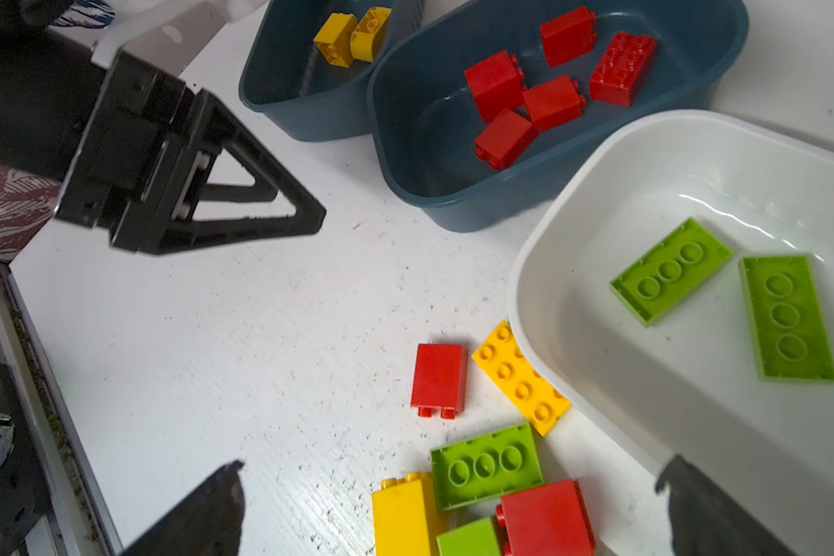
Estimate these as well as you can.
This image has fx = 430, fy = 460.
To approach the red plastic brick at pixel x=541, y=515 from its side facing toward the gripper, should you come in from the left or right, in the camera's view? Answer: Left.
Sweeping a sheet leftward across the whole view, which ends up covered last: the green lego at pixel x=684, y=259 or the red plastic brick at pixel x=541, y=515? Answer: The red plastic brick.
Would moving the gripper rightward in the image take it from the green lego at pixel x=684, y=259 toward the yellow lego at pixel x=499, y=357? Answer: No.
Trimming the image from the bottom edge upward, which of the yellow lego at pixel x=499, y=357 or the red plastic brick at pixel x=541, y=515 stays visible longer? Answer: The yellow lego.
